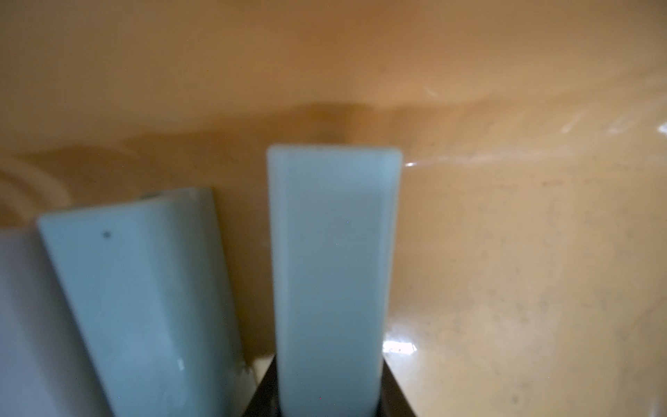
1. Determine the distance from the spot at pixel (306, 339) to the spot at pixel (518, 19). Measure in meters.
0.107 m
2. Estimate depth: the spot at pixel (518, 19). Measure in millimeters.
70 mm
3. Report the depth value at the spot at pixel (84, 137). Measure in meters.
0.073 m
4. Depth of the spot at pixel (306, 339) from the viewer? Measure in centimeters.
6.1 cm
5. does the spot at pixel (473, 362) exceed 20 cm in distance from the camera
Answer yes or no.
no
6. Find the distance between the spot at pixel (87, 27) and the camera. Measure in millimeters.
69 mm
